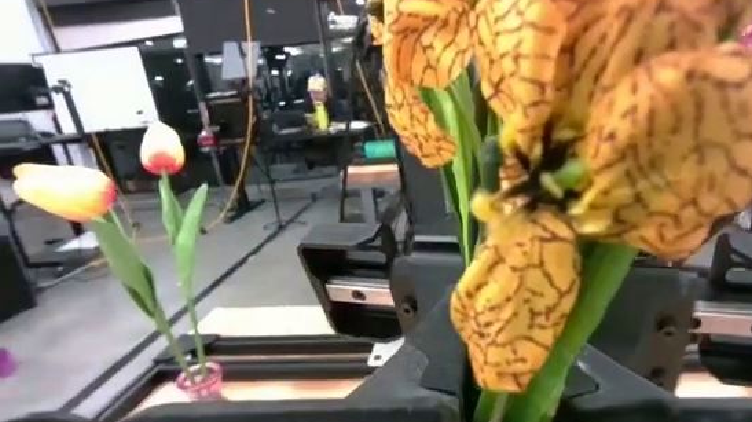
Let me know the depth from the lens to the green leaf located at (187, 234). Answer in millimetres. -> 387 mm.
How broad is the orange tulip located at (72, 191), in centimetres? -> 3.0 cm.
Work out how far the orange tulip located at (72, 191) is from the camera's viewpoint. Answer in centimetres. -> 25.8 cm.
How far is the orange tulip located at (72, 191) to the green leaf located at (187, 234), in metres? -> 0.132 m.
